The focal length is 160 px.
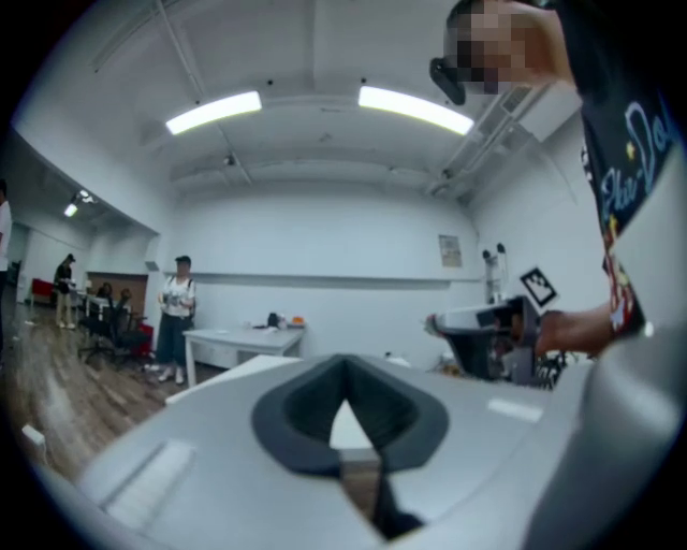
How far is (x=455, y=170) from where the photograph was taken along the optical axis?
2.02 meters

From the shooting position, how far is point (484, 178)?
6.735 feet

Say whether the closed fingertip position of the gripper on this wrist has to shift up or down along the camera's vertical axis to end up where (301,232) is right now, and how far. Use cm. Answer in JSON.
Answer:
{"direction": "up", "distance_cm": 66.7}

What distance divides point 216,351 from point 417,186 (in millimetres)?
4324

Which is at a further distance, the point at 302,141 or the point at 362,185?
the point at 362,185

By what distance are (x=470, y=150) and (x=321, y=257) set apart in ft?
9.37

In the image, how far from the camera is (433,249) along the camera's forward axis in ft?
7.80

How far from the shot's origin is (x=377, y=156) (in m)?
2.12

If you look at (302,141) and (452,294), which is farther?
(452,294)

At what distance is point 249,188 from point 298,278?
75.15 inches

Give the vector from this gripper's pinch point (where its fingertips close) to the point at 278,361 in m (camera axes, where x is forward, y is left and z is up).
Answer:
(0.665, 0.366, -0.420)

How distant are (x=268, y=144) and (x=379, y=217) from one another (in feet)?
6.82

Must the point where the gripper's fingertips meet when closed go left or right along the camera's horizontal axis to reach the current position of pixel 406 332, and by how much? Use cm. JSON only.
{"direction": "right", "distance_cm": 88.5}

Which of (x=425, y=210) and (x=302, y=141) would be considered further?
(x=425, y=210)

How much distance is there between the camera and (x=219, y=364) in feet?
6.41

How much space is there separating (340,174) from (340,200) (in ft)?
1.52

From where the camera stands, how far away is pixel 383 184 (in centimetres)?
257.6

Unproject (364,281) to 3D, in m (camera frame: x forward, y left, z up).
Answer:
(2.318, -0.281, -0.119)

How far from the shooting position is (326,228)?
2349mm

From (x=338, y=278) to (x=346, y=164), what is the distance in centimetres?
173.9

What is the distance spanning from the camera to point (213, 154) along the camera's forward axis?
6.236 ft

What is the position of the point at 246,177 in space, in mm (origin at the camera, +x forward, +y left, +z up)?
(2183, 1612, 1574)

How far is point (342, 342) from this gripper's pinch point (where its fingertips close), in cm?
221.5

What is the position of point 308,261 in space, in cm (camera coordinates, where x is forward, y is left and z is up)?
(223.6, 51.0, 17.2)

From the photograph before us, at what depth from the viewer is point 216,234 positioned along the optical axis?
2257mm
